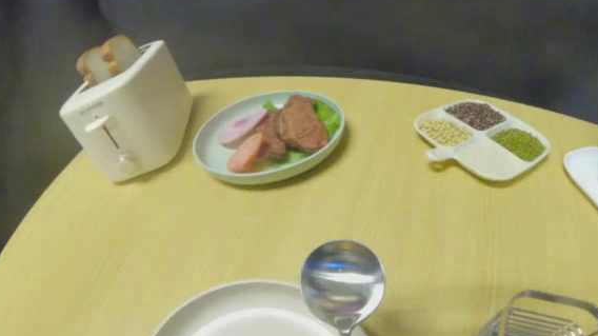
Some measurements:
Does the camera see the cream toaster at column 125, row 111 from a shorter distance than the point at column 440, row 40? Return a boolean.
true

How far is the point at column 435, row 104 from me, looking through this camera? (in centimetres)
Estimated at 52.8 centimetres.

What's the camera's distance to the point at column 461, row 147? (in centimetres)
Roughly 40.4 centimetres.

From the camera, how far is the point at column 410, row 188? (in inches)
Close to 15.0 inches.

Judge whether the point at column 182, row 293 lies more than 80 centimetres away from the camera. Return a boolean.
false

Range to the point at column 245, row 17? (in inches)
About 26.4 inches.

